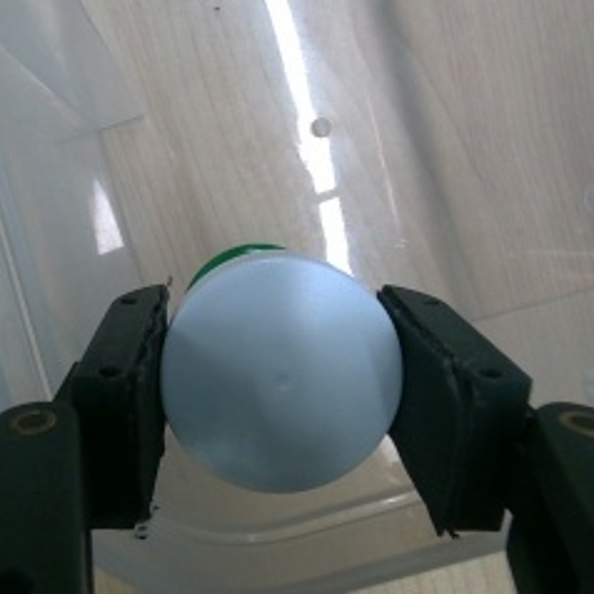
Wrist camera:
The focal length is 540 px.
How wide does the white round-ended container located at x=278, y=385 measure?
38 millimetres.

Distance of the white round-ended container located at x=278, y=385 from the lens?
85 millimetres.

